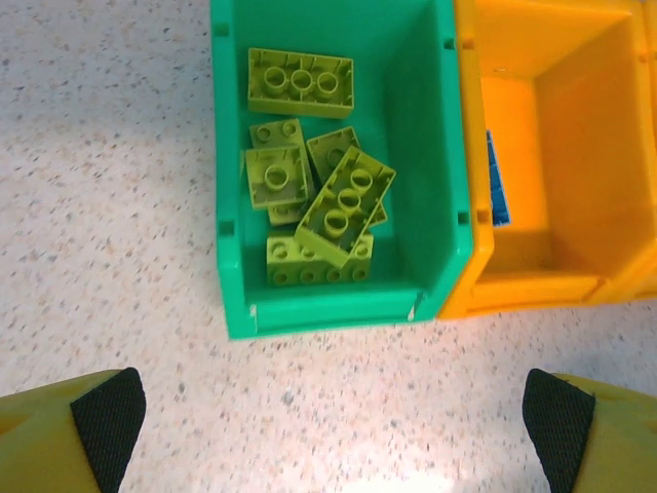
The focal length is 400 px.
5 cm wide hole, the lime green lego at [291, 82] pass or not
Return a boolean. True
At what distance from the camera does the lime green lego at [291, 82] appear? 23.6 cm
